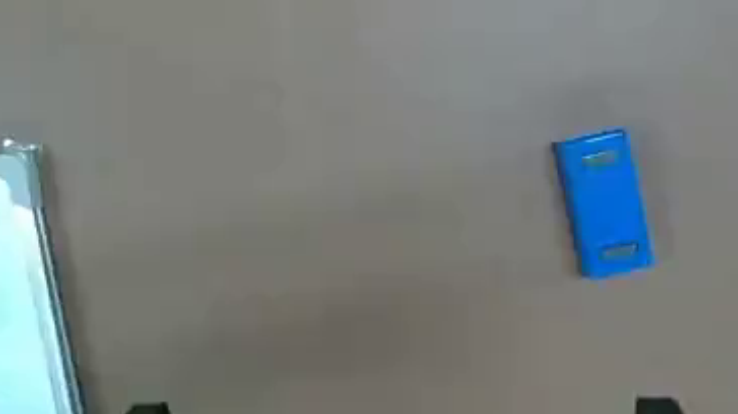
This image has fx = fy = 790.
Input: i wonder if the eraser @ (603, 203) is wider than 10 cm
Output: No
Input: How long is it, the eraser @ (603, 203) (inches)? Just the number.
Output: 4.4
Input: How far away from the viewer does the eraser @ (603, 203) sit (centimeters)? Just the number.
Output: 59.9
